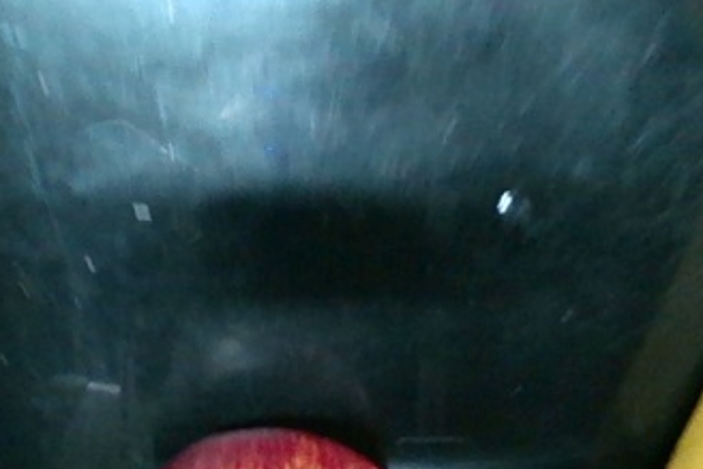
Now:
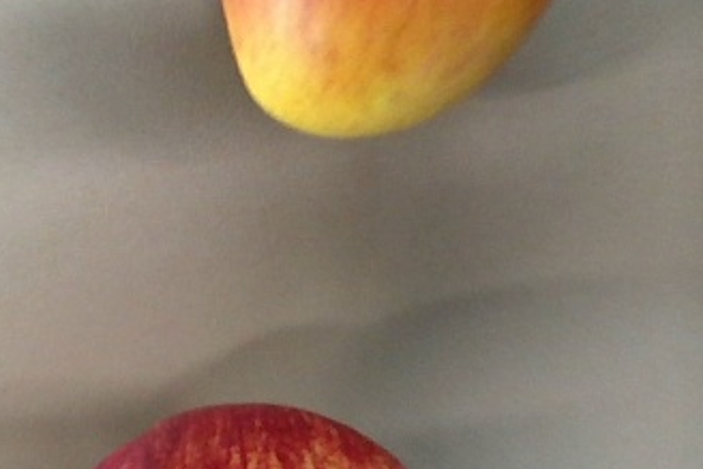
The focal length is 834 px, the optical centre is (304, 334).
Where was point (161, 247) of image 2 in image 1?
out of view
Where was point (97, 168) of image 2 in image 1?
out of view
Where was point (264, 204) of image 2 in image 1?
out of view
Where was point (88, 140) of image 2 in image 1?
out of view
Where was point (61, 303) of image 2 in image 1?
out of view
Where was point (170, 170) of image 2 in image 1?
out of view
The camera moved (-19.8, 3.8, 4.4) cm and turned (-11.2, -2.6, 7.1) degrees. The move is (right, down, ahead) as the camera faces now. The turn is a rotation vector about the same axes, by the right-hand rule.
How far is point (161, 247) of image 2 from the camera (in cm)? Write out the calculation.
Match in image 1: out of view, so can't triangulate
Estimated depth ≈ 18.0 cm
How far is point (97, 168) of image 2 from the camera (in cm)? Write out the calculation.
Match in image 1: out of view, so can't triangulate
Estimated depth ≈ 17.1 cm
